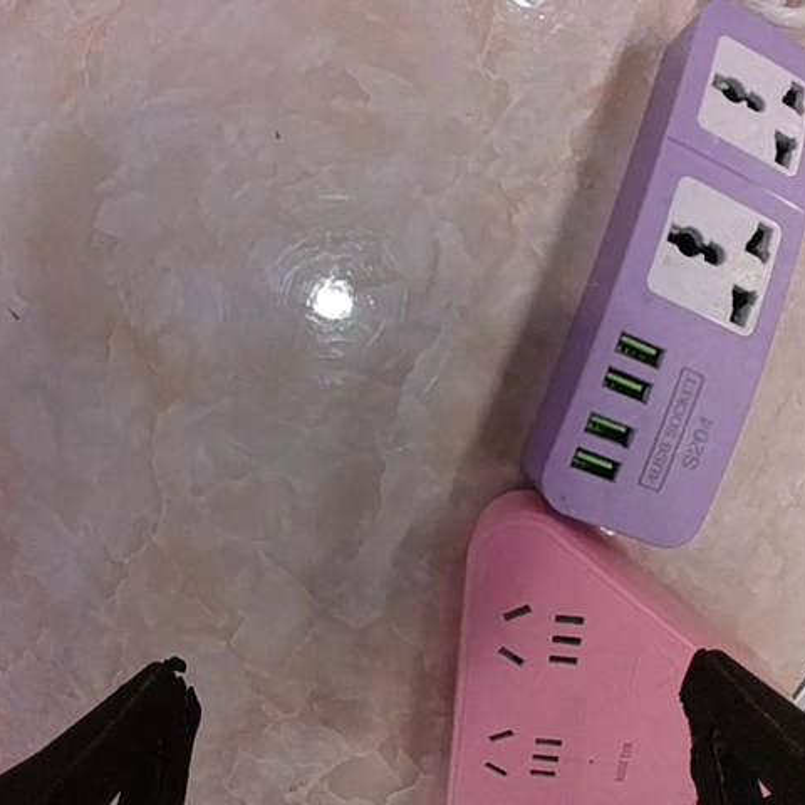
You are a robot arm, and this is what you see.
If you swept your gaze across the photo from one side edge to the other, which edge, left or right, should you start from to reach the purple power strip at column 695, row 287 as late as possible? left
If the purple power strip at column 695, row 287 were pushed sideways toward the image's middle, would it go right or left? left
